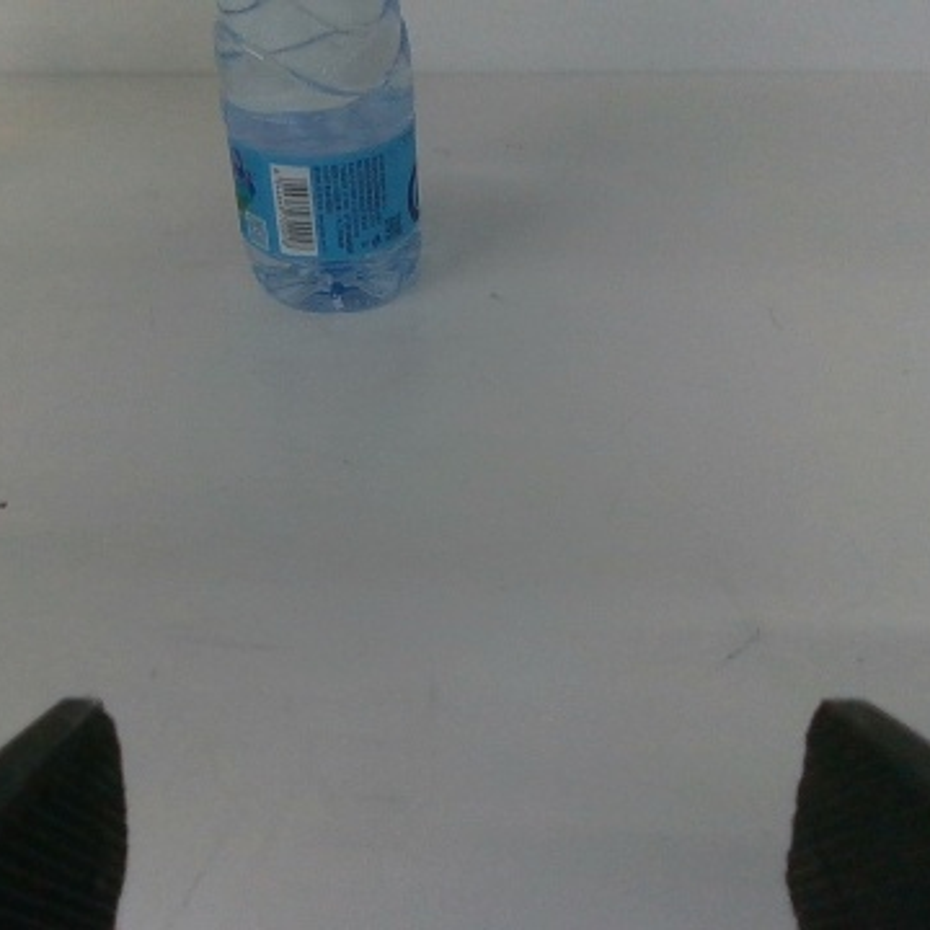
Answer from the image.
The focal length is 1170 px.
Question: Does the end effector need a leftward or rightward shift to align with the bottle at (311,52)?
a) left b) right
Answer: a

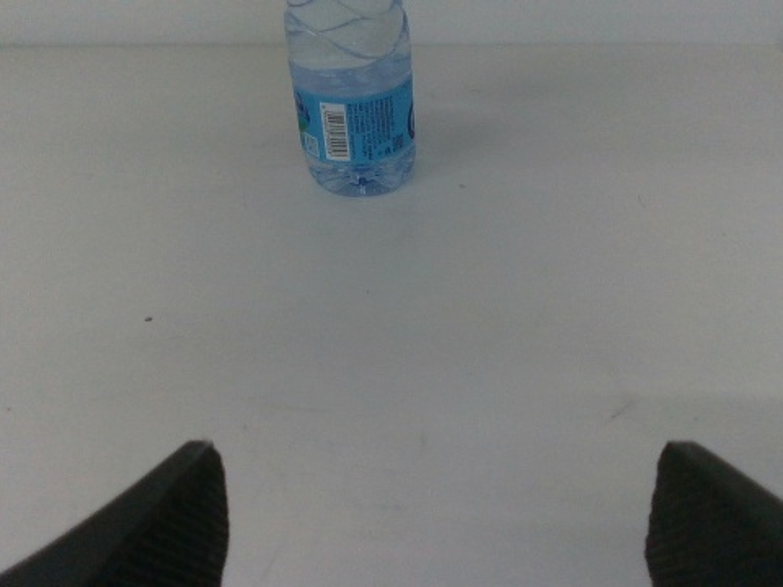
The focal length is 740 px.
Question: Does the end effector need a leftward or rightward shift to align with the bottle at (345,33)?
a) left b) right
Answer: a

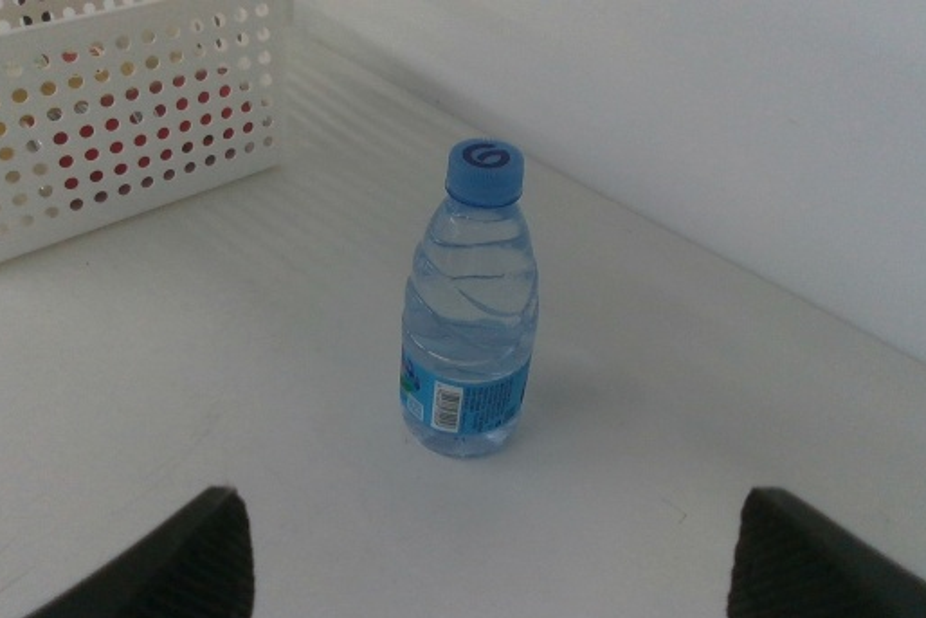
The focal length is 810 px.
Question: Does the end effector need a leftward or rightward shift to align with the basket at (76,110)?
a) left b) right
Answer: a

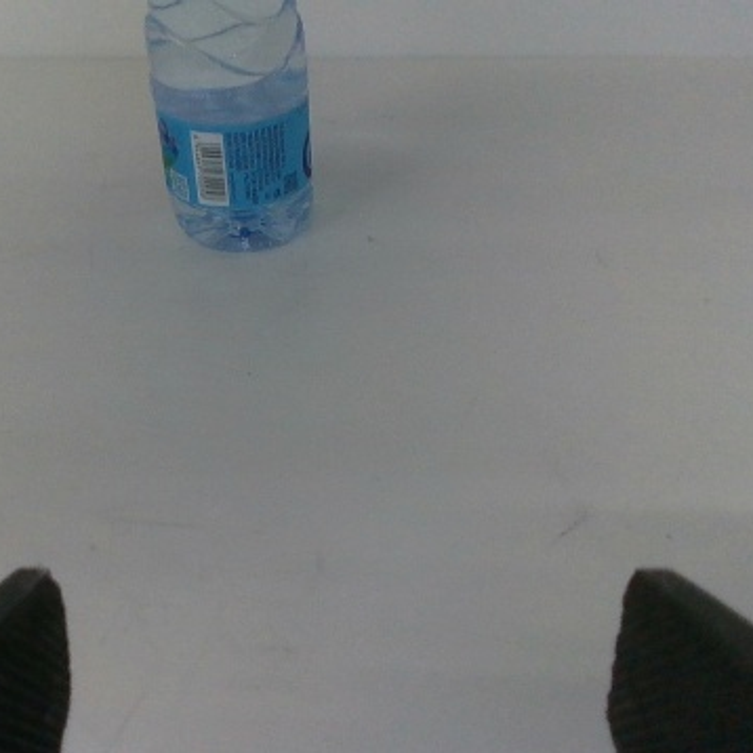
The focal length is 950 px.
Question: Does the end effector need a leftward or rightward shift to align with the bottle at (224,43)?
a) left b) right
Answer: a

